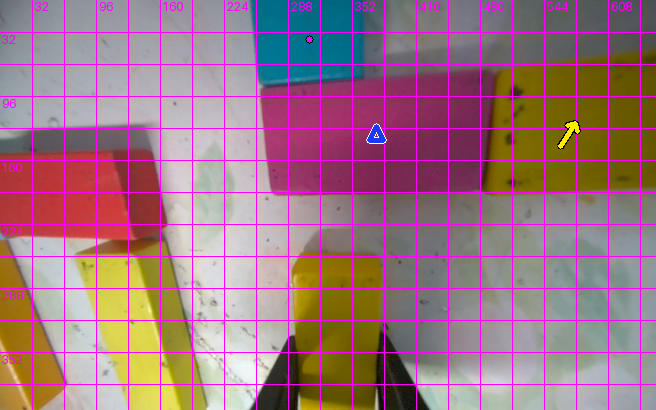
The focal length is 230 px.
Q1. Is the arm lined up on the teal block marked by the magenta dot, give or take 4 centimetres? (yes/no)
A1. no

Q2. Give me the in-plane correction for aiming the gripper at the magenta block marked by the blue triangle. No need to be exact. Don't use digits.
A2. right one centimetre / up eight centimetres

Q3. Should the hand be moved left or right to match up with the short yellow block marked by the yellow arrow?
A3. right

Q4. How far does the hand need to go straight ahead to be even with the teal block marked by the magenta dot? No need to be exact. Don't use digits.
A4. one centimetre

